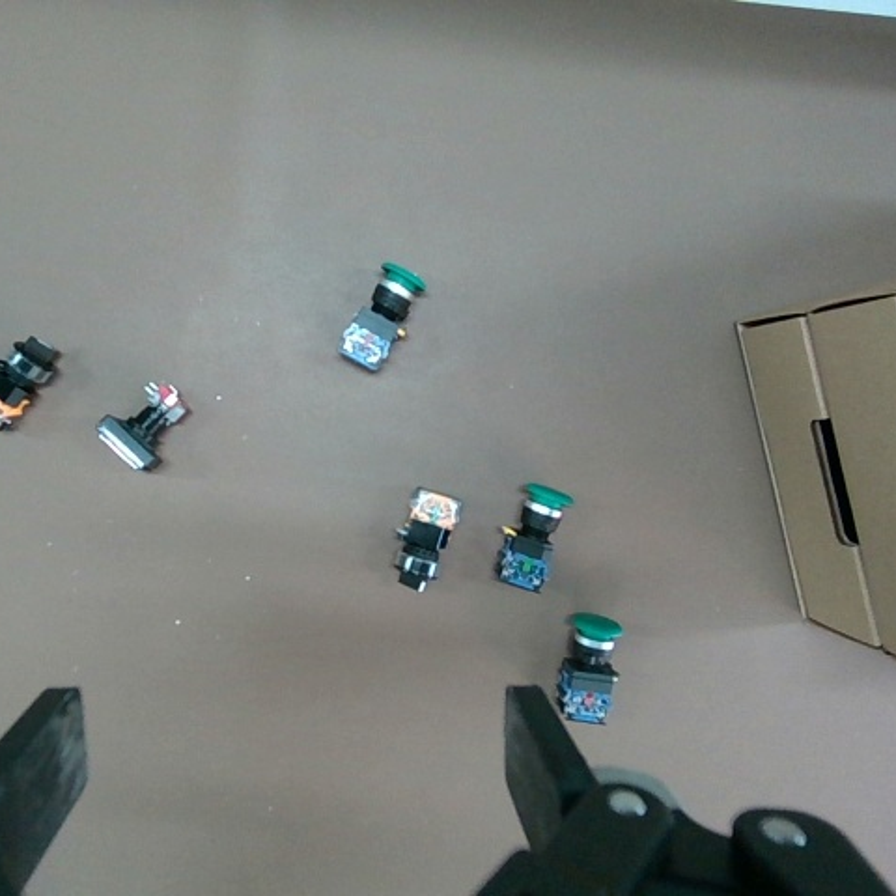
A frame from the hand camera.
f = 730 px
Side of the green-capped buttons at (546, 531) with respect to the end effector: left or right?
Right.
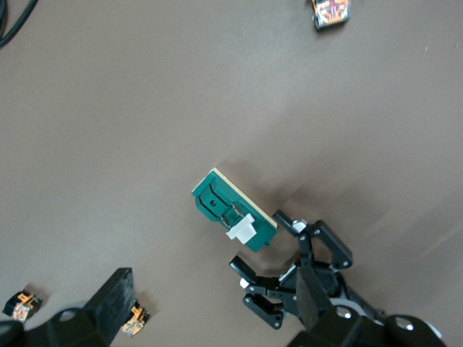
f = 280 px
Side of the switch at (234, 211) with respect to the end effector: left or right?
Right.
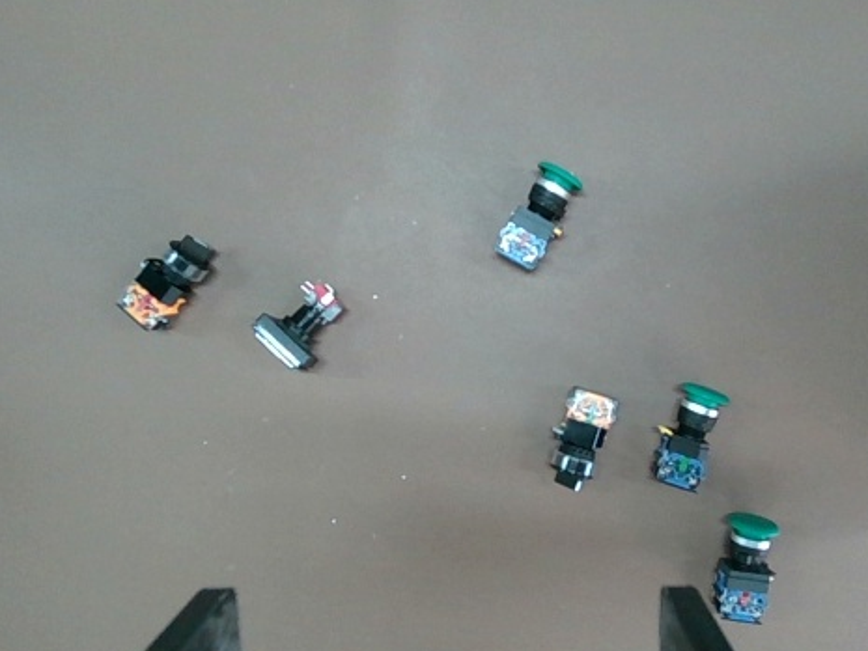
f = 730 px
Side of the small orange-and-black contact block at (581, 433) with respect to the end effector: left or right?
Right.
